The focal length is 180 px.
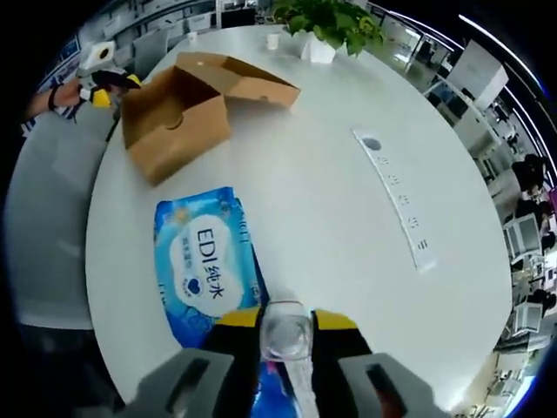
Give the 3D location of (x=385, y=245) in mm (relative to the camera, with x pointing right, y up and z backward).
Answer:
(144, -30, -241)

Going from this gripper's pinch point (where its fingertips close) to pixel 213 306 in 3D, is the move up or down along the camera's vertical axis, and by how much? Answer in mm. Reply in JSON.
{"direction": "down", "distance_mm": 28}

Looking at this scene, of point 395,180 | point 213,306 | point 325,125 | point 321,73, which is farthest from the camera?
point 321,73

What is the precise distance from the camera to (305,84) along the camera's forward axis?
0.37 m

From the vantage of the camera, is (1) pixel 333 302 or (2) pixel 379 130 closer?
(1) pixel 333 302

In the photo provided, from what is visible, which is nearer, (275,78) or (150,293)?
(150,293)

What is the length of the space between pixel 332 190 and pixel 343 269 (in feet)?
0.38

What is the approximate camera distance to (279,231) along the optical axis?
232mm

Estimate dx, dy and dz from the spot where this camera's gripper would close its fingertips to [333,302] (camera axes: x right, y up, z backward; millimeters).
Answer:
(47, -41, -80)

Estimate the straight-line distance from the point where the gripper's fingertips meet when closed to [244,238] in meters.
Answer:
0.09

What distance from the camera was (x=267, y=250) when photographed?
0.730ft

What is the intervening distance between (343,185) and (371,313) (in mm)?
192

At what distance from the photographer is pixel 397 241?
24.5 centimetres

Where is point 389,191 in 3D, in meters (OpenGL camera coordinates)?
(0.175, 0.057, -0.275)

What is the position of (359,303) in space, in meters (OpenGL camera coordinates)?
(0.095, -0.103, -0.210)

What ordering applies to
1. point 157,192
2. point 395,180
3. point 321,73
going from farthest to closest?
point 321,73
point 395,180
point 157,192

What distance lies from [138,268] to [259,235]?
0.607 feet

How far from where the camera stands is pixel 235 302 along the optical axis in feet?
0.55

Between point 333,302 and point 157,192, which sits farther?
point 157,192

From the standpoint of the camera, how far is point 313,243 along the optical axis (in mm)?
231

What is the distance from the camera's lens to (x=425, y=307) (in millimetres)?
212

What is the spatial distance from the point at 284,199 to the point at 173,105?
36.5 centimetres

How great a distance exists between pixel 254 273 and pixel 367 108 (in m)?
0.45

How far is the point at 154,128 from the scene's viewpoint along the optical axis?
0.899 feet

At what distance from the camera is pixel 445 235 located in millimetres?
262

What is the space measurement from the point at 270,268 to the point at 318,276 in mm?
60

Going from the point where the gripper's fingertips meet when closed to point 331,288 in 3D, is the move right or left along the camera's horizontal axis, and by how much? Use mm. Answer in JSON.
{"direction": "right", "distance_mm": 44}
